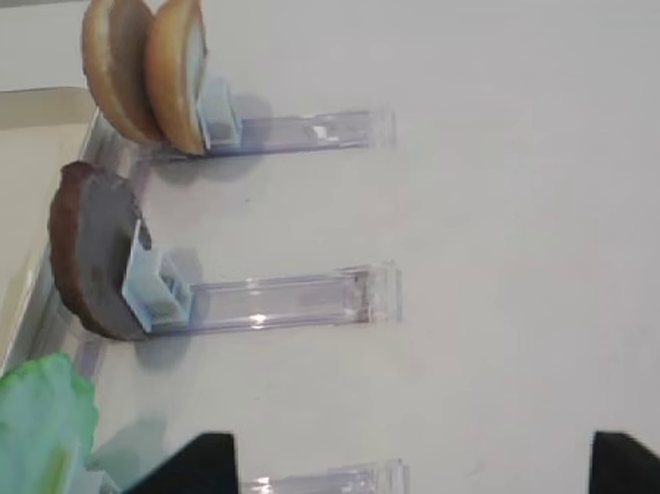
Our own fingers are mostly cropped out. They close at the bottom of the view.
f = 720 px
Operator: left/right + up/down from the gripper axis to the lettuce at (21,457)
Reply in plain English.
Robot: To line the gripper up with the lettuce at (21,457) in its own frame, it should move 15.1 cm to the left and 8.1 cm down.
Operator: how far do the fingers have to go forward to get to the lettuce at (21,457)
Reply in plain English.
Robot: Projected onto the approach axis, the distance from the fingertips to the lettuce at (21,457) comes to 13.9 cm.
